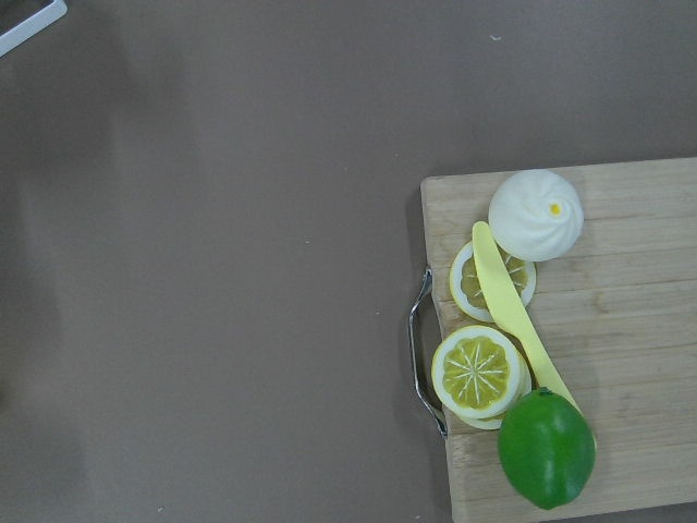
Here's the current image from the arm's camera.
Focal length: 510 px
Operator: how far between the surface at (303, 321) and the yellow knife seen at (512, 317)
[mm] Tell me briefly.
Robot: That's roughly 140 mm.
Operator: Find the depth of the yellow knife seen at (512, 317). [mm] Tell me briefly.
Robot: Looks like 332 mm.
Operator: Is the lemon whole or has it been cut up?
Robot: It is cut into round slices.
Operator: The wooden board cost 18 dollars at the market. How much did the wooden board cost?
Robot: 18 dollars
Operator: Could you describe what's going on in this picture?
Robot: A wooden board with a metal handle sits on a plain grey-brown surface, seen from above. Along its left side are a white swirled bun, some lemon slices, a pale yellow knife and a green lime-like fruit. The rest of the surface is mostly bare, apart from a bit of something white in the top left corner.
